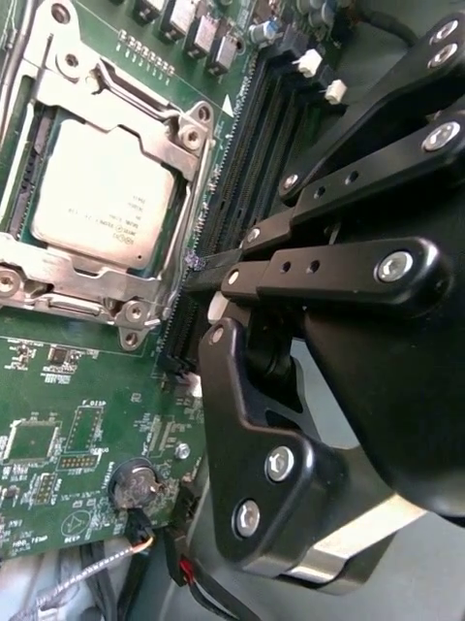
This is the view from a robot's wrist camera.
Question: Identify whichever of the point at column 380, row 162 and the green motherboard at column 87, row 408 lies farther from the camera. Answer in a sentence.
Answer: The green motherboard at column 87, row 408 is the more distant one.

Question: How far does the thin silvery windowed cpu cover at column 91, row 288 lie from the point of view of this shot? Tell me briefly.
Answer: Depth: 134 mm.

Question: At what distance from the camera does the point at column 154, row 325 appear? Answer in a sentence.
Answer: The point at column 154, row 325 sits about 156 mm away.

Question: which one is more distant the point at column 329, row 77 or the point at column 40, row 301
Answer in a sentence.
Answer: It's the point at column 329, row 77.

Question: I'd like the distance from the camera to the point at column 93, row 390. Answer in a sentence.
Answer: I'd say 153 mm.

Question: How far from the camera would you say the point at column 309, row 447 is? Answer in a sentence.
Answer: It's 68 mm away.

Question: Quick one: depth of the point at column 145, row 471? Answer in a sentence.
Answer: It's about 173 mm away.

